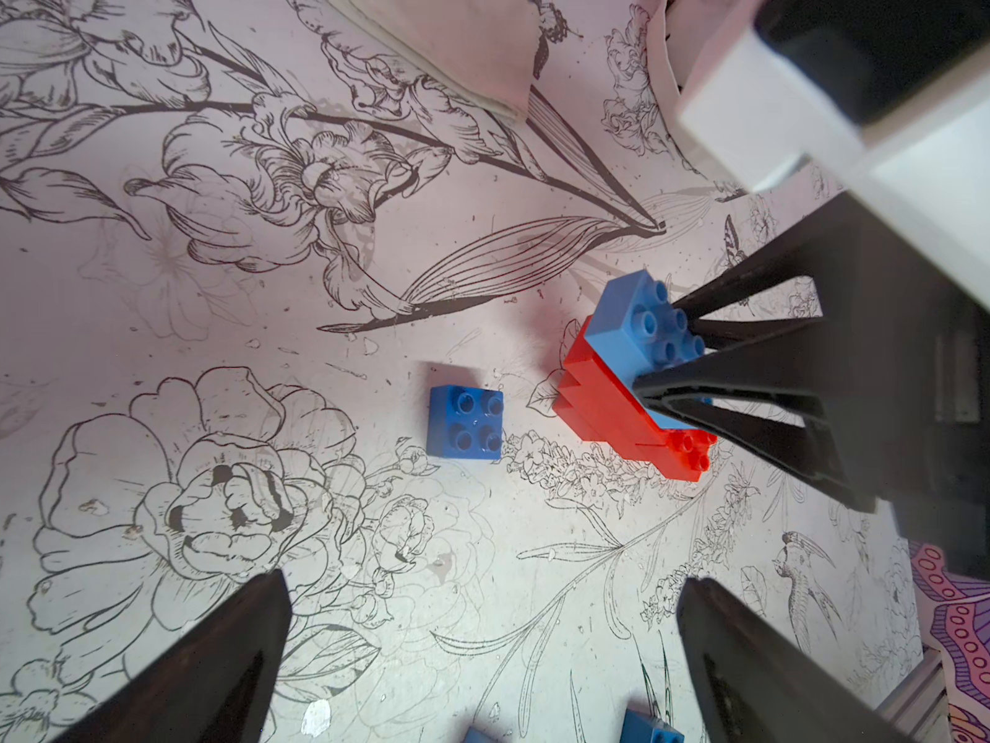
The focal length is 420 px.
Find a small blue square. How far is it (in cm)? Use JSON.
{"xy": [464, 422], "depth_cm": 19.4}
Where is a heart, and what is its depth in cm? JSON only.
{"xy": [611, 412], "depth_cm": 21.4}
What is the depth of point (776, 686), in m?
0.07
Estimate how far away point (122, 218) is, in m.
0.15
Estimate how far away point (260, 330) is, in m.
0.17
